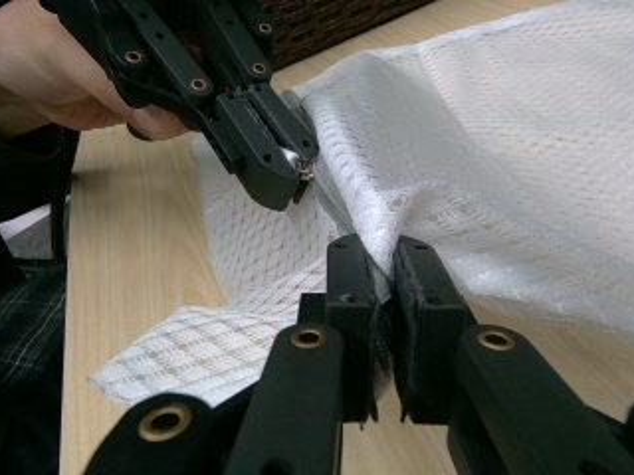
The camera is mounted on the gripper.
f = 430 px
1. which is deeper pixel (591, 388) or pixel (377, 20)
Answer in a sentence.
Out of pixel (591, 388) and pixel (377, 20), the one further from the camera is pixel (377, 20).
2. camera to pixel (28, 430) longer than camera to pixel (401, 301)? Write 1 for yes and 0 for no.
1
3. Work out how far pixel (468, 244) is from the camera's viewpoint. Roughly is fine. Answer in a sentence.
The range from the camera to pixel (468, 244) is 5 inches.
